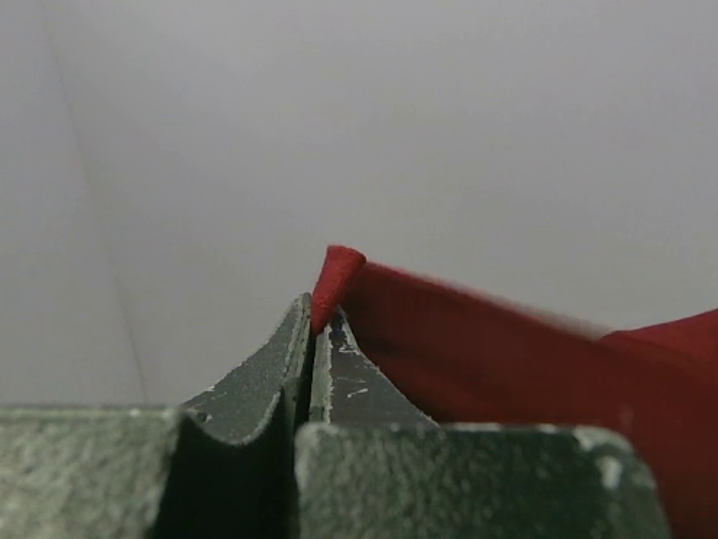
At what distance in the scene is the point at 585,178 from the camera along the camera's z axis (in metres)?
0.739

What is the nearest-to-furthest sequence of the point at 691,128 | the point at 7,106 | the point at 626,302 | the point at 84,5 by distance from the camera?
1. the point at 7,106
2. the point at 84,5
3. the point at 691,128
4. the point at 626,302

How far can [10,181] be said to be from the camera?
0.534m

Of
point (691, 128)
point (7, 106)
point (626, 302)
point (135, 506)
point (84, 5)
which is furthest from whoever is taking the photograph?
point (626, 302)

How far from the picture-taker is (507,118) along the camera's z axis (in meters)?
0.711

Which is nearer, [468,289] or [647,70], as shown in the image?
[647,70]

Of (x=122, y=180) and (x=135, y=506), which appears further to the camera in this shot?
(x=122, y=180)

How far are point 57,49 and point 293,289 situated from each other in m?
0.420

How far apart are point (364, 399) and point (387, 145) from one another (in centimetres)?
66.2

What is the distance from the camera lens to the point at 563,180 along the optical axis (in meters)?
0.742

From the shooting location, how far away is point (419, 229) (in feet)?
2.501

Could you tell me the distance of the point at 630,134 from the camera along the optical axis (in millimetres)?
701

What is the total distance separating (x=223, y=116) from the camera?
2.292 feet

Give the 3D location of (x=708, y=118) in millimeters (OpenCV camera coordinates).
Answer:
(430, -186, 695)

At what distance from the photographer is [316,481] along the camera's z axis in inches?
1.25

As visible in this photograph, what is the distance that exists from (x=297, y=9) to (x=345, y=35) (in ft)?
0.210

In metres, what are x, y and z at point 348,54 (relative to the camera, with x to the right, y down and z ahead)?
(-0.013, -0.262, 0.677)

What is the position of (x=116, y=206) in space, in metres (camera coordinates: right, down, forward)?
(-0.318, -0.083, 0.730)

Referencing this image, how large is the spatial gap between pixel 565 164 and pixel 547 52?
143mm

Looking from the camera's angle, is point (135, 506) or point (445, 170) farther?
point (445, 170)

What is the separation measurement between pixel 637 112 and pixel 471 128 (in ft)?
0.657

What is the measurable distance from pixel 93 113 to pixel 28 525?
2.491 feet

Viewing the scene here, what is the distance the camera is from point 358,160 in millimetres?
725
